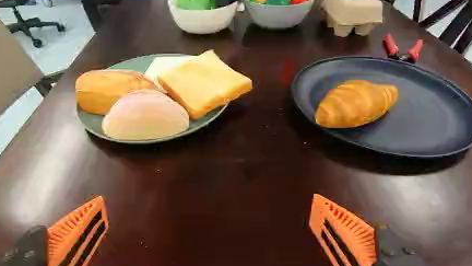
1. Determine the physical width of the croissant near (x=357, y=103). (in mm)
67 millimetres.
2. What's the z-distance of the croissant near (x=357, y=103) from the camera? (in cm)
34.1 centimetres.
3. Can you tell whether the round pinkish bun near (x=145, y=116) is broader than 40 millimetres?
Yes.
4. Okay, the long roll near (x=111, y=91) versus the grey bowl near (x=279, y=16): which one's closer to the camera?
The long roll.
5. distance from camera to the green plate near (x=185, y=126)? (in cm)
35.7 centimetres.
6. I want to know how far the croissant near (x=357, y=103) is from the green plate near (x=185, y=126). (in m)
0.231 metres.
